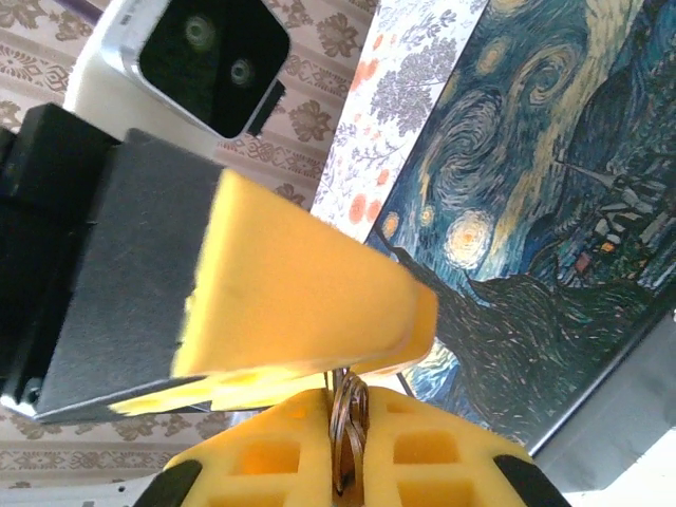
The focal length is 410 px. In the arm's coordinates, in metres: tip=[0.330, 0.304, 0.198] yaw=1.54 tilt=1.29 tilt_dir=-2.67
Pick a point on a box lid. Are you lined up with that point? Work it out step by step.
Box lid: at (528, 211)
Going straight down, the gripper lands at: (346, 410)
Gap right in the picture: about 0.004 m
Gap up in the picture: about 0.090 m
Picture right, in the arm's axes = (cos(yaw), sin(yaw)) = (cos(1.54), sin(1.54)) = (0.031, 1.000)
Picture up, in the arm's axes = (-sin(yaw), cos(yaw)) = (-1.000, 0.031)
Move = gap right * picture right + gap up * picture up = 0.004 * (0.031, 1.000) + 0.090 * (-1.000, 0.031) = (-0.090, 0.007) m
New position = tip + move = (0.330, 0.304) + (-0.090, 0.007) = (0.240, 0.311) m
Distance to move = sqrt((-0.090)^2 + 0.007^2) = 0.090 m
Lined up (within 0.02 m)? 0.090 >= 0.02, so no
